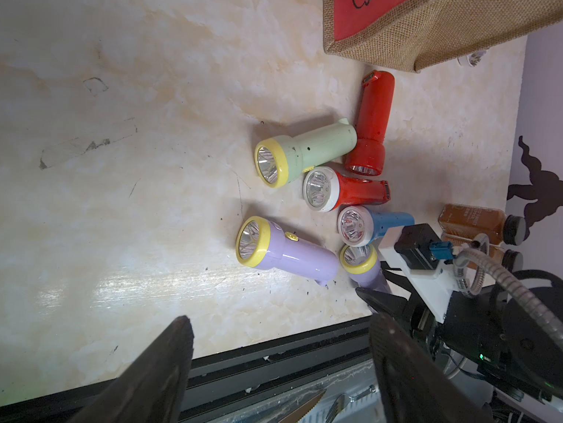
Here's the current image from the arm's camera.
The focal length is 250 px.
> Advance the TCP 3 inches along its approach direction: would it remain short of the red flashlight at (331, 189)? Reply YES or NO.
YES
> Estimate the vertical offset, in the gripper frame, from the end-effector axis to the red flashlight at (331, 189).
Move the gripper 1.0 inches down.
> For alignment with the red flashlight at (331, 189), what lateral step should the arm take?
2.1 inches to the right or so.
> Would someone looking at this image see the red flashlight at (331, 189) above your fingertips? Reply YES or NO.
YES.
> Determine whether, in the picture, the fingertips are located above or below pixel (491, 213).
The fingertips appear below pixel (491, 213) in the picture.
